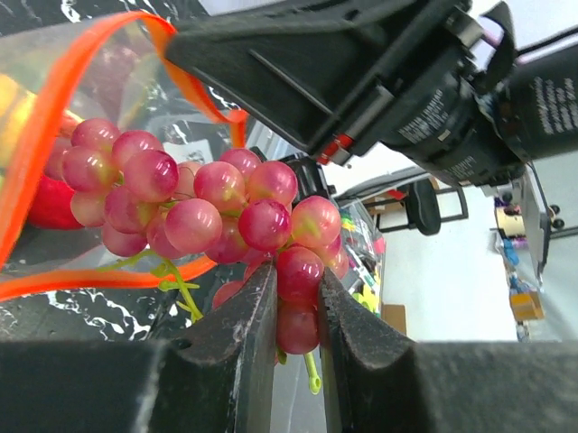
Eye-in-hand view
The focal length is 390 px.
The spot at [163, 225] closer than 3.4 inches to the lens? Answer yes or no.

no

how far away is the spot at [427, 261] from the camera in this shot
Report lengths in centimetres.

roughly 258.5 centimetres

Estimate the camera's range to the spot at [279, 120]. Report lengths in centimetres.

roughly 19.9 centimetres

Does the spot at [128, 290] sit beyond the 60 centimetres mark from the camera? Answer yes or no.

no

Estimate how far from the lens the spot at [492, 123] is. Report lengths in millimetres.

roughly 223 millimetres

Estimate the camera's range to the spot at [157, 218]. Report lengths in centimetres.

roughly 15.2 centimetres

